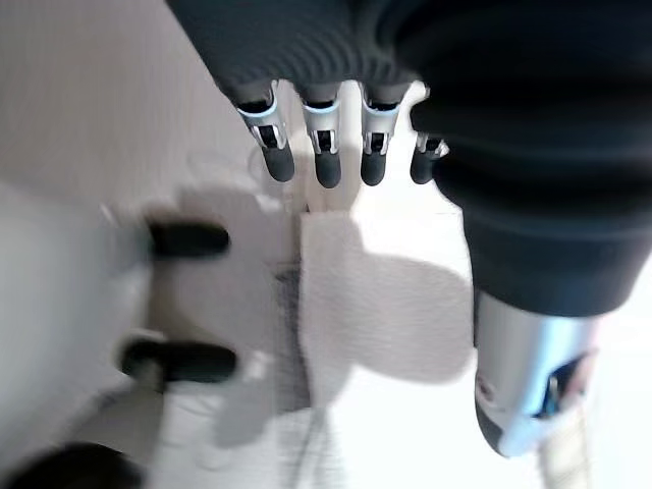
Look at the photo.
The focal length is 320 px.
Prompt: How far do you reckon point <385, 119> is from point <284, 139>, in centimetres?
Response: I get 4.9 centimetres.

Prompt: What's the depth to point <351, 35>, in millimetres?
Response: Roughly 71 millimetres.

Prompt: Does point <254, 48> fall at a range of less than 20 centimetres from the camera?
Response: yes

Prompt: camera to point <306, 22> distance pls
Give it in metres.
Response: It's about 0.069 metres away.

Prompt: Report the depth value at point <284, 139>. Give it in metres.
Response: Approximately 0.152 metres.

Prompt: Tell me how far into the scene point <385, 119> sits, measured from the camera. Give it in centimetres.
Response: That's 15.4 centimetres.

